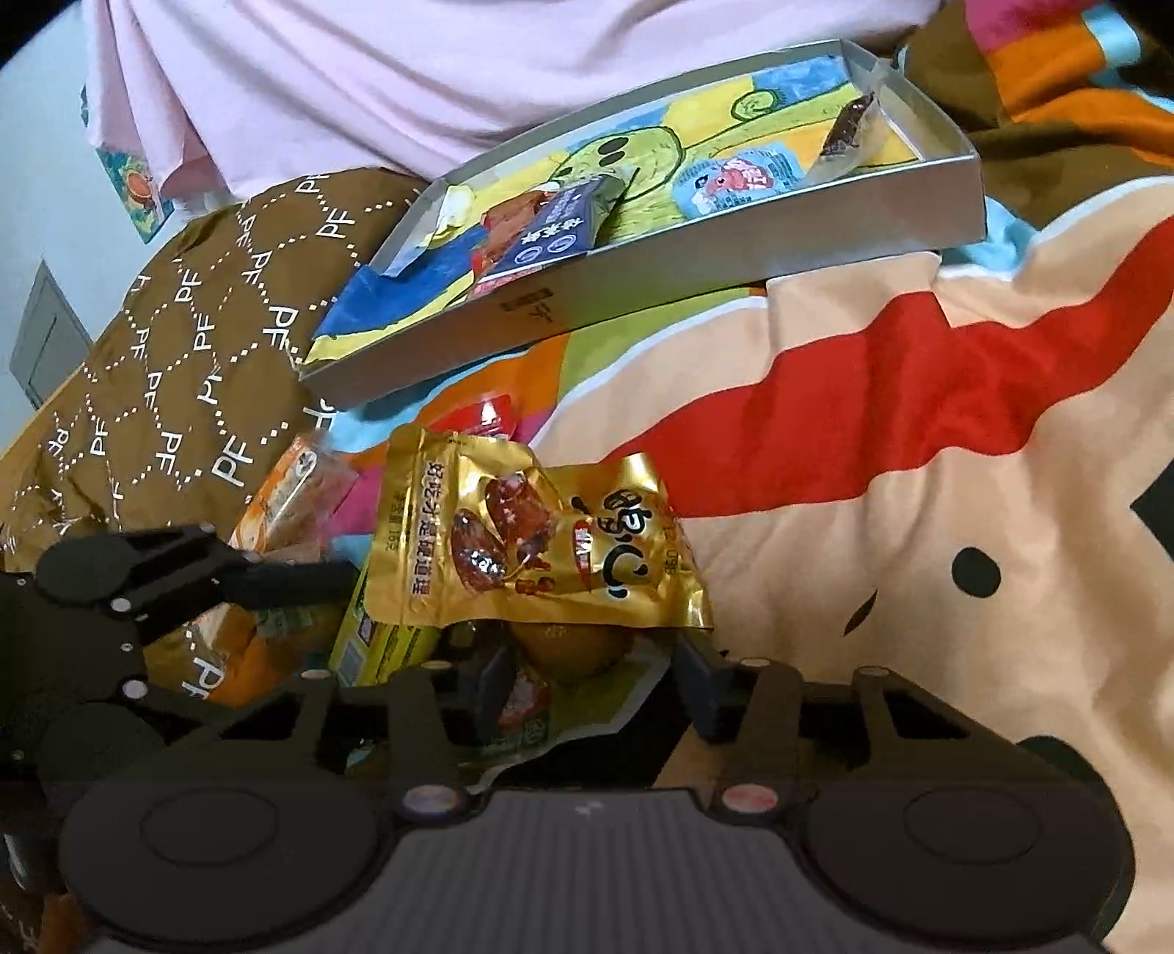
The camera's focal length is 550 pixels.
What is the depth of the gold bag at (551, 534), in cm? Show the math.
Real size ≈ 7.9 cm
Edge pixels: (377, 522), (688, 544)
Size in the image = √((688 − 377)² + (544 − 522)²) = 312 px
Depth = focal length × real size / size in the image = 550 × 7.9 / 312 = 13.9 cm
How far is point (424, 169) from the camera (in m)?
0.392
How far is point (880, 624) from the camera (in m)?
0.112
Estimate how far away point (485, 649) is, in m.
0.111
